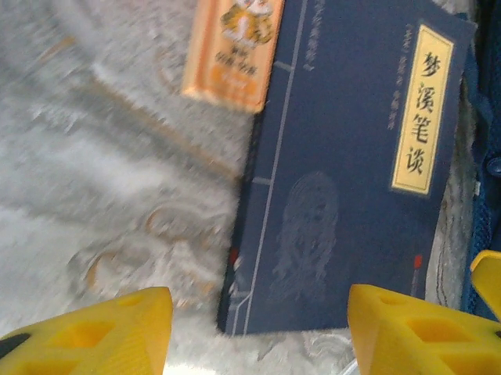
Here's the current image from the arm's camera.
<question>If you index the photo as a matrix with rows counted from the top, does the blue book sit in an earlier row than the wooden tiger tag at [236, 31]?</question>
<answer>No</answer>
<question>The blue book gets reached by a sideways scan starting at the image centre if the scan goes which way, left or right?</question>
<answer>Right</answer>
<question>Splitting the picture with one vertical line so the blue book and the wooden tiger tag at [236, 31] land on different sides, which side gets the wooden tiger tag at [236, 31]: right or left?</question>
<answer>Left</answer>
